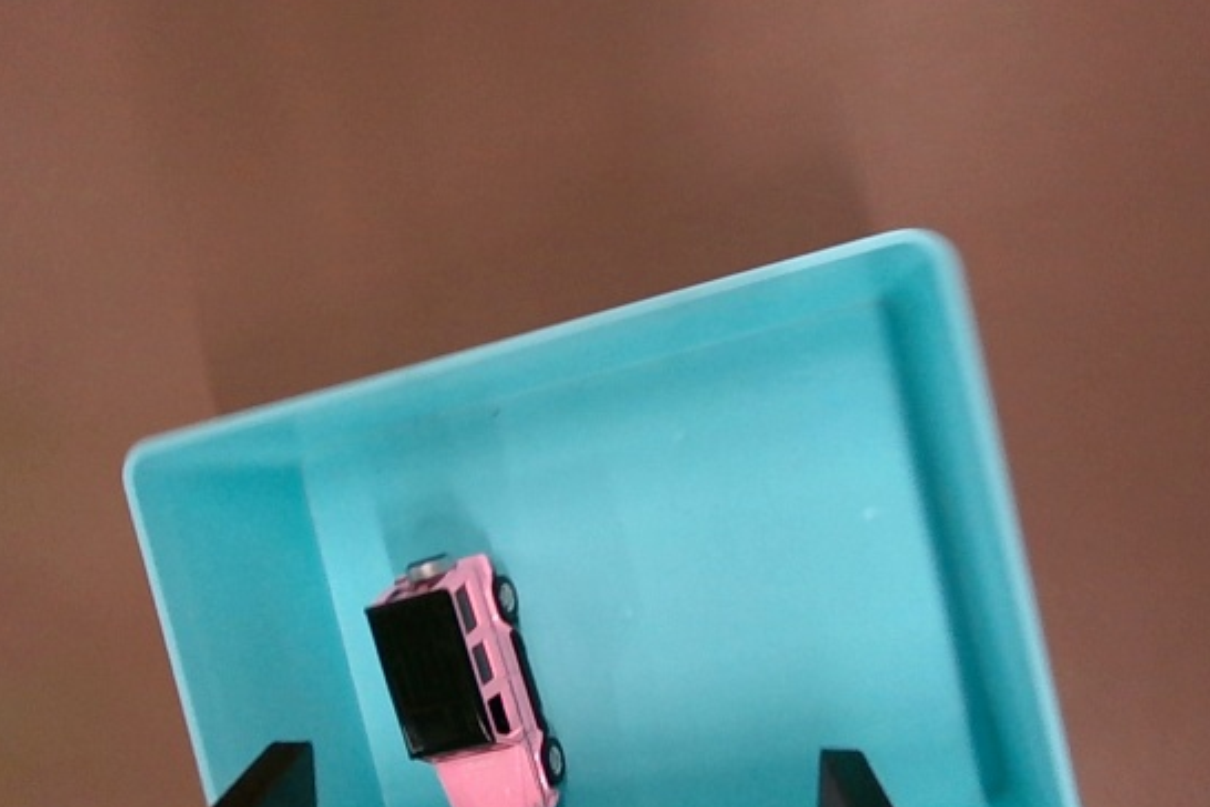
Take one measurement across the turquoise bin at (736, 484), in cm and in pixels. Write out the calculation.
Physical span ≈ 31.2 cm
Edges: (197, 762), (1024, 571)
Span in pixels = √((1024 − 197)² + (762 − 571)²) = 849 px
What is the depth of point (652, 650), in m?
0.388
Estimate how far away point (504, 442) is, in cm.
39.6
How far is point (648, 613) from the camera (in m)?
0.387
